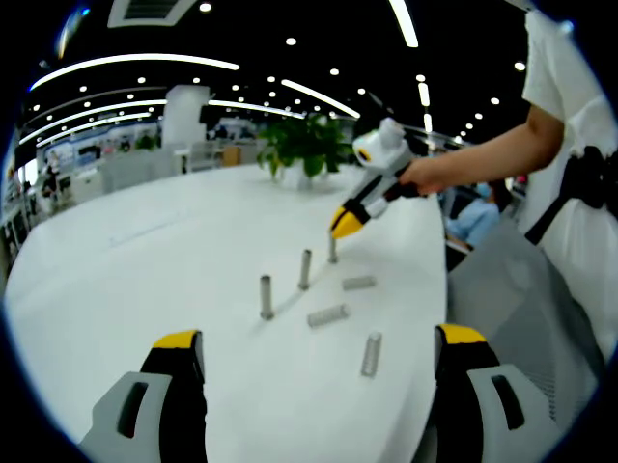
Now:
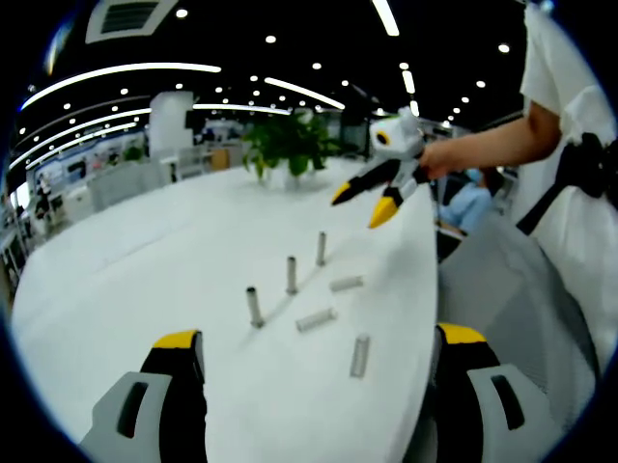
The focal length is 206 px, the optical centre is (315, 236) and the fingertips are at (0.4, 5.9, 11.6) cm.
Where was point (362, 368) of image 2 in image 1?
[373, 367]
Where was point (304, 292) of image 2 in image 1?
[316, 288]
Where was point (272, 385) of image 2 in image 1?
[280, 379]
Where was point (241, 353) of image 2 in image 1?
[249, 344]
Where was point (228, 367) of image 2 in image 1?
[234, 358]
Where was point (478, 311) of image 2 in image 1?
[486, 316]
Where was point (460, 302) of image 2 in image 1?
[468, 308]
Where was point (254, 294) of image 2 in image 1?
[268, 283]
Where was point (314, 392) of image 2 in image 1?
[323, 388]
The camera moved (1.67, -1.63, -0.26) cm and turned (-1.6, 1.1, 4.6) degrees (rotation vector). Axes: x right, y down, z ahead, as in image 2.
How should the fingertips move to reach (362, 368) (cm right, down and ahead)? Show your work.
Match in image 1: (373, 367)
Lens distortion: too large to triangulate
Depth by eye ≈ 18.2 cm
Right of the camera ≈ 5.0 cm
Down from the camera ≈ 14.1 cm
From the fingertips = (right, down, depth) − fingertips = (5.0, 14.1, 18.2) − (0.4, 5.9, 11.6) = (4.6, 8.2, 6.6) cm
Would the fingertips close on that exact spot? no
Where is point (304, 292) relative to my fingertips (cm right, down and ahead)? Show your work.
Match in image 1: (316, 288)
Lens distortion: small
Corrected for the turn = (316, 288) rotated by (1.6, -1.1, -4.6) degrees = (316, 282)
Disparity in x = 316 − 304 = 12 px
Pixels from centre = 316 − 315 = 1 px
Depth = (focal length × move right − pixels from centre × move ahead) / disparity = (206 × 1.67 − 1 × (-0.26)) / 12 = (344.02 − (-0.26)) / 12 = 344.28 / 12 = 28.7 cm
Right of the camera ≈ -1.5 cm
Down from the camera ≈ 8.1 cm
From the fingertips = (right, down, depth) − fingertips = (-1.5, 8.1, 28.7) − (0.4, 5.9, 11.6) = (-1.9, 2.2, 17.1) cm
Would the fingertips close on that exact spot? no
